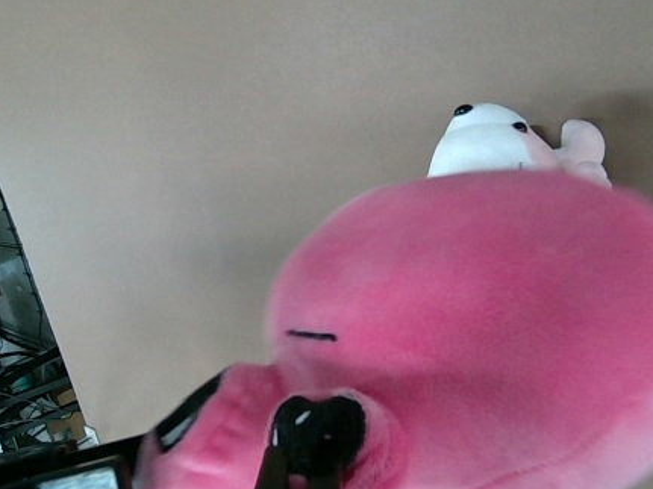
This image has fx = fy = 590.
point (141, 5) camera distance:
83.5 centimeters
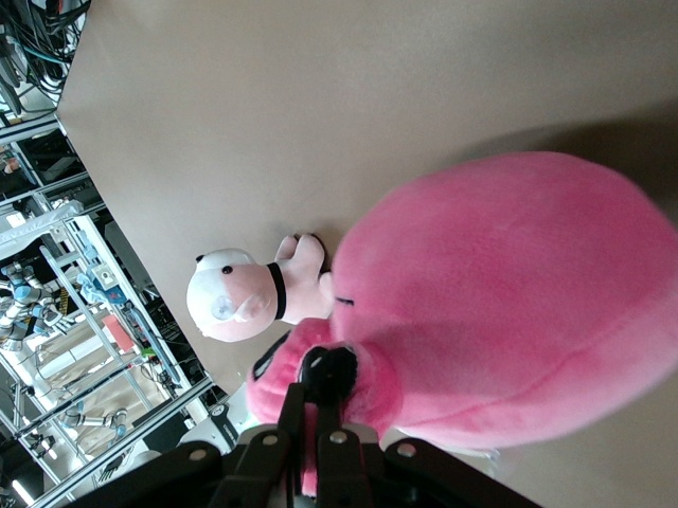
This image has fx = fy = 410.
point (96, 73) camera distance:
86.3 centimeters
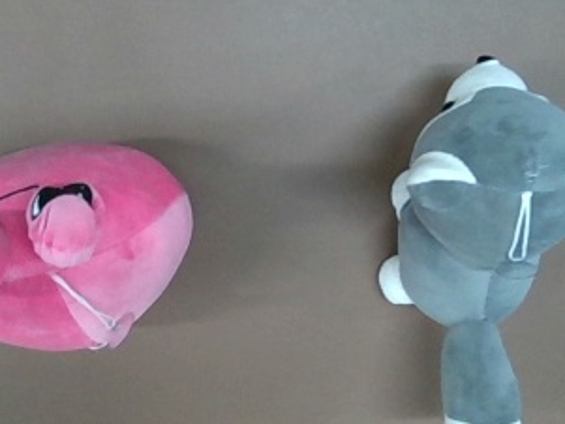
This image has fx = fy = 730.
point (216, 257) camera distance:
59.6 centimeters
